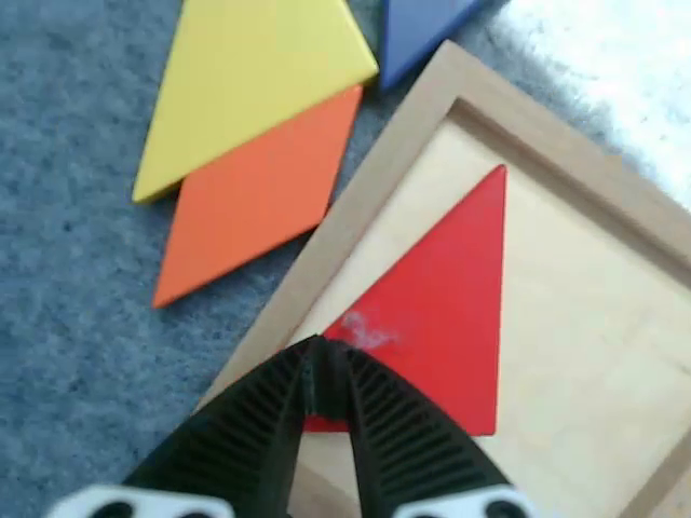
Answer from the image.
point column 615, row 84 observed depth (centimetres) = 11.8
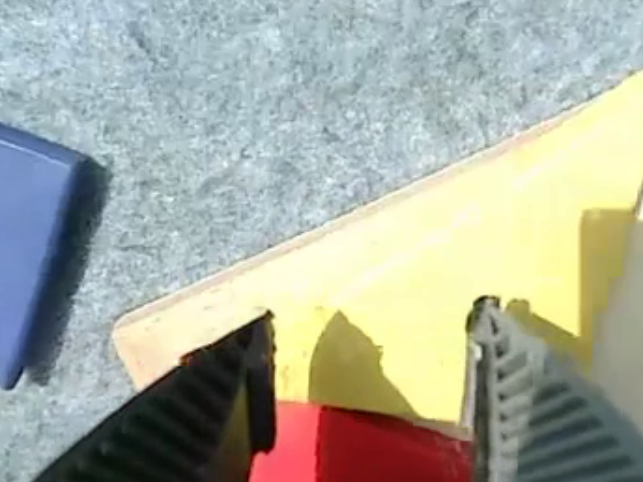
the yellow triangle near column 511, row 236 observed depth (centimetres) = 15.2
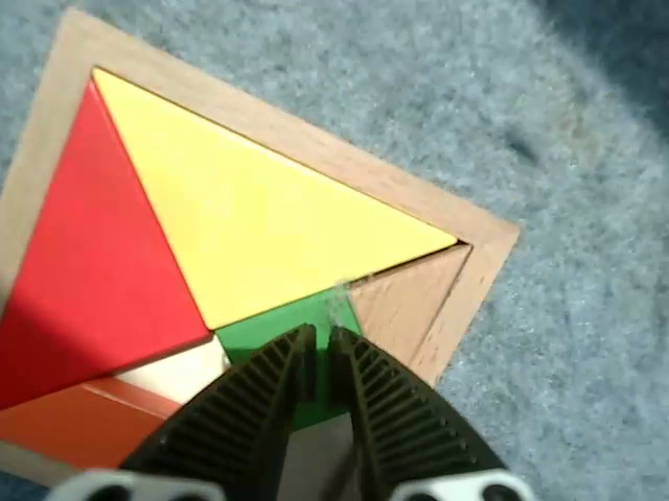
point column 303, row 442 observed depth (centimetres) = 13.5
